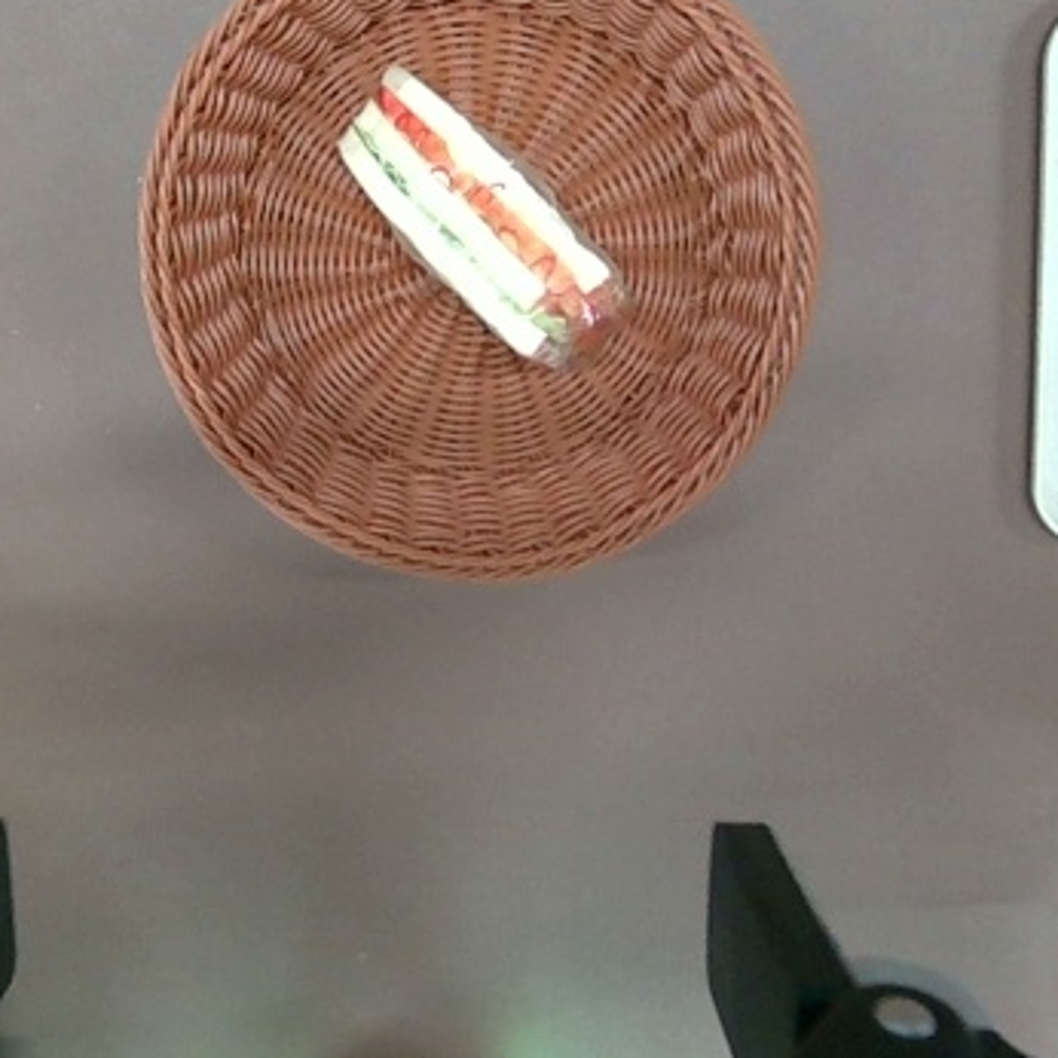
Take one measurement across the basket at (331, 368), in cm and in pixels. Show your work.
Actual size ≈ 29.1 cm
Edges: (142, 238), (817, 238)
Size in pixels = 817 − 142 = 675 px
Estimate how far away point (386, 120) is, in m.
0.51
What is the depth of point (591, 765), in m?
0.64
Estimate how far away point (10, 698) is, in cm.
63.8
